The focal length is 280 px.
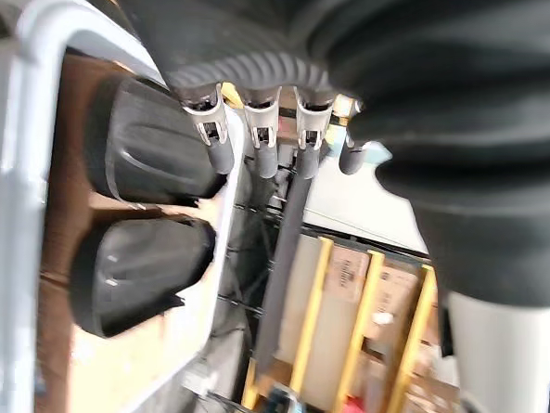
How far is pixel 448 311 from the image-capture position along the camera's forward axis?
0.211 feet

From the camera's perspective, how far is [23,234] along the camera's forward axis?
0.258 meters

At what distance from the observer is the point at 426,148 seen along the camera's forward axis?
0.180 ft

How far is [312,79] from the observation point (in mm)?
82

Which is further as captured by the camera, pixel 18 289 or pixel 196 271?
pixel 196 271

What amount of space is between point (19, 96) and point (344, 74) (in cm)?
28.8

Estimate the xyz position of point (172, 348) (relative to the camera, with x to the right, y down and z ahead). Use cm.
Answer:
(-19.1, 26.8, 52.4)

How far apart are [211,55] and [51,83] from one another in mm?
252

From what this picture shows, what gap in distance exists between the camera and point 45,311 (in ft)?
1.019

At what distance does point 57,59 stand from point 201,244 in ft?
1.036

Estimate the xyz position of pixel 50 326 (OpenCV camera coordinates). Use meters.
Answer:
(-0.248, 0.133, 0.312)

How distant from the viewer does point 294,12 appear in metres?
0.057

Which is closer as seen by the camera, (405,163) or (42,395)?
(405,163)

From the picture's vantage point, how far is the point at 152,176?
1.153 ft

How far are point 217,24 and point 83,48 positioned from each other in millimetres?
295

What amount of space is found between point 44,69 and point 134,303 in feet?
0.847

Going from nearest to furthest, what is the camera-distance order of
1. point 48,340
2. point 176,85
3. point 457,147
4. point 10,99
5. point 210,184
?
point 457,147
point 176,85
point 10,99
point 48,340
point 210,184

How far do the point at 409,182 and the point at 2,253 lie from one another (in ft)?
1.097

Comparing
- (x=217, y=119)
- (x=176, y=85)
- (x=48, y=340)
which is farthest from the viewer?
(x=48, y=340)

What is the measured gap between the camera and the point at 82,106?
26.8cm

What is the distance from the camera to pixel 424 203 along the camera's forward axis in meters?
0.058

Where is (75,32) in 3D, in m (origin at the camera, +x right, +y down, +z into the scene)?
(-0.177, -0.155, 0.263)

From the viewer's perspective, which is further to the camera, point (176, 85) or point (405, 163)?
point (176, 85)
